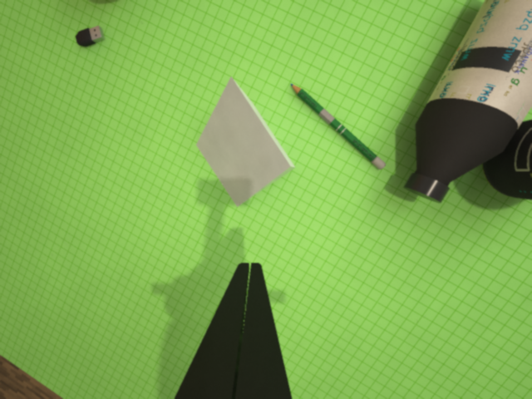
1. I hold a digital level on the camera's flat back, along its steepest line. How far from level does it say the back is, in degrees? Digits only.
11
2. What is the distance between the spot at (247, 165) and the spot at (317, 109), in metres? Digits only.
0.086
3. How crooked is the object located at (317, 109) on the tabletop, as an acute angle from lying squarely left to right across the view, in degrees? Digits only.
42
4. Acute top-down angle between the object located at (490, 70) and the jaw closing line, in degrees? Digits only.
65
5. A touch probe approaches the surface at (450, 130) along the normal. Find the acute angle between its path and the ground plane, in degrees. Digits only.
48
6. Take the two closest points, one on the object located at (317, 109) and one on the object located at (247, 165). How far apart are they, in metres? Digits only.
0.039
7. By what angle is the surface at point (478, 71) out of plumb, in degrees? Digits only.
51
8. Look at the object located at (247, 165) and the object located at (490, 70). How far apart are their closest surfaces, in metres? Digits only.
0.093
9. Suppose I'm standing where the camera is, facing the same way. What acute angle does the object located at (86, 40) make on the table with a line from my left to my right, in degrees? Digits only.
12
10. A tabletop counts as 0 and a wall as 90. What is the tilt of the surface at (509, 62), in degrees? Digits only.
13
